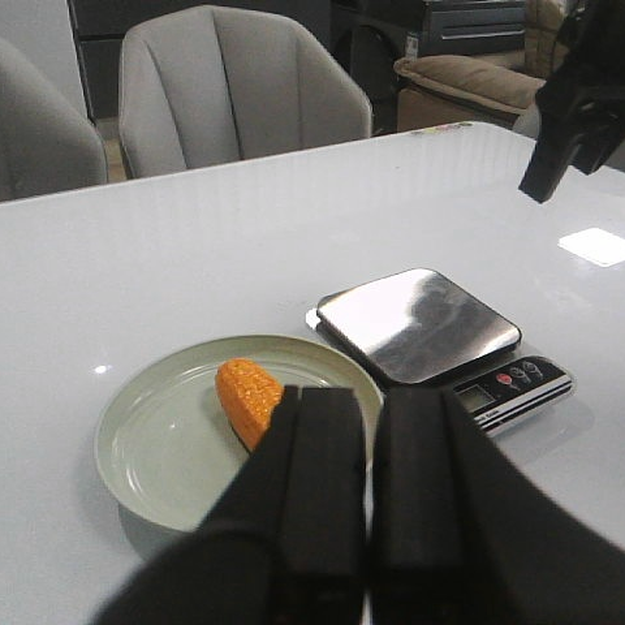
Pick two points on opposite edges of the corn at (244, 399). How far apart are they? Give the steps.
Actual size ≈ 3.9 cm
Opposite edges: (228, 416), (269, 375)
Apparent size = √((269 - 228)² + (416 - 375)²) = 58 px
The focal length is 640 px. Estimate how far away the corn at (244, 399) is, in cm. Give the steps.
Distance = focal length · actual size / apparent size = 640 · 3.9 / 58 = 43.0 cm
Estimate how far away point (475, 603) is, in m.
0.07
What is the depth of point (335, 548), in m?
0.07
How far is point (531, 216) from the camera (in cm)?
83.6
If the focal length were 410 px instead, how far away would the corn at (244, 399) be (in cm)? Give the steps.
Distance = focal length · actual size / apparent size = 410 · 3.9 / 58 = 27.6 cm
